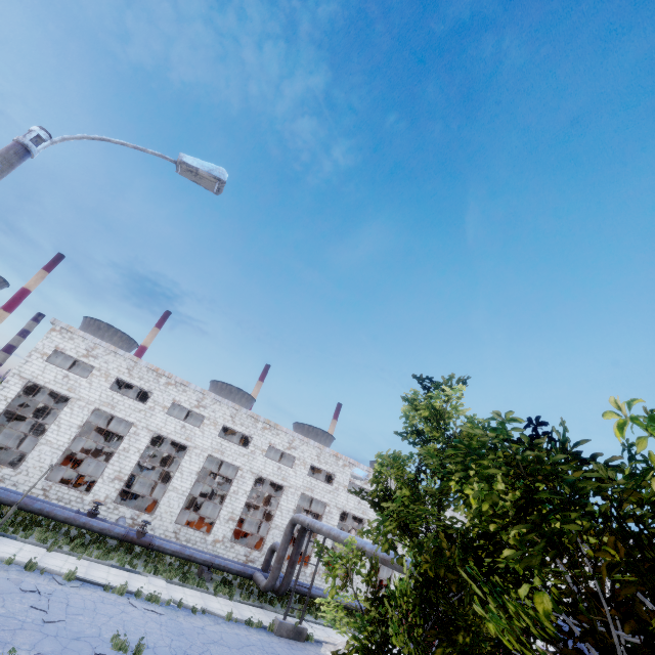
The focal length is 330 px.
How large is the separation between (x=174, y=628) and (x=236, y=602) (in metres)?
7.06

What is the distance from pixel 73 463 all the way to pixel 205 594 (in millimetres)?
23957

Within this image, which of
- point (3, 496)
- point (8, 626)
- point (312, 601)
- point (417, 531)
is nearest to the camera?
point (417, 531)

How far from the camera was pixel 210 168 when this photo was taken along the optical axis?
5984 millimetres

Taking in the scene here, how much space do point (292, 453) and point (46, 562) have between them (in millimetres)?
17981

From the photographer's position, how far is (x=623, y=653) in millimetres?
3861

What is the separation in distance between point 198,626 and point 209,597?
15.0 ft

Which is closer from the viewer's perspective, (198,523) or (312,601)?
(312,601)

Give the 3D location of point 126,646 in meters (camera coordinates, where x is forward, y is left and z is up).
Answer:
(10.58, 6.50, -10.30)

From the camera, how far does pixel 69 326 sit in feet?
80.7

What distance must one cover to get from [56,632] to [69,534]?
1136cm

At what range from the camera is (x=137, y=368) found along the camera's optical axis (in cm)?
2614

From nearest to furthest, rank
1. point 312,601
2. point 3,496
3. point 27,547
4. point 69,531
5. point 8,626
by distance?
point 8,626 → point 27,547 → point 3,496 → point 69,531 → point 312,601

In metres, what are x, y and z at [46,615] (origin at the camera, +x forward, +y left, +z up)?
(10.83, 9.29, -9.53)

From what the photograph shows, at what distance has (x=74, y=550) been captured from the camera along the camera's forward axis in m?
16.7

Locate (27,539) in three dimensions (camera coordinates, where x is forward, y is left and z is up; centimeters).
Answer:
(1594, 1462, -1033)

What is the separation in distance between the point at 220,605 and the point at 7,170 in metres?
21.7

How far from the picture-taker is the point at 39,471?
21.6 meters

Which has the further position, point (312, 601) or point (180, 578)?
point (312, 601)

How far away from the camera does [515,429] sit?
3330mm

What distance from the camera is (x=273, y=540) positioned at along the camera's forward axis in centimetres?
2712

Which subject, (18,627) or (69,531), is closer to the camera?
(18,627)

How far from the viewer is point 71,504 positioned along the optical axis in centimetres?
2191
